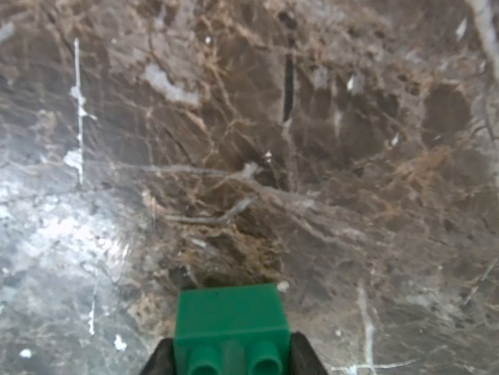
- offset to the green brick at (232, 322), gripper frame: Left: 1 mm, up: 16 mm, back: 2 mm.
